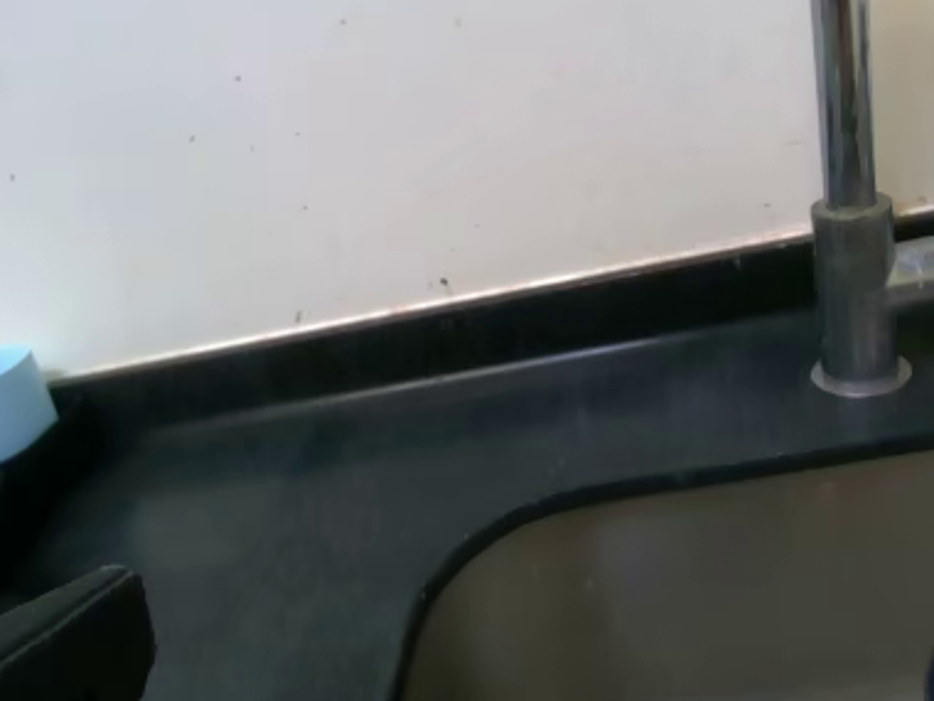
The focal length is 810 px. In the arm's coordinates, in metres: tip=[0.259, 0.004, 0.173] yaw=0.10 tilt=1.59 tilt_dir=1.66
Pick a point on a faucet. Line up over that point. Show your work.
Faucet: at (878, 276)
Going straight down, the gripper lands: below the picture
Error right in the picture ≈ 0.132 m
Error up in the picture ≈ 0.280 m
Picture right, in the arm's axes = (cos(yaw), sin(yaw)) = (cos(0.10), sin(0.10)) = (0.995, 0.100)
Picture up, in the arm's axes = (-sin(yaw), cos(yaw)) = (-0.100, 0.995)
Move = error right · picture right + error up · picture up = 0.132 · (0.995, 0.100) + 0.280 · (-0.100, 0.995) = (0.103, 0.292) m
New position = tip + move = (0.259, 0.004) + (0.103, 0.292) = (0.362, 0.296) m
Distance to move = √(0.103² + 0.292²) = 0.310 m
Lined up already (within 0.02 m)? 0.310 ≥ 0.02, so no
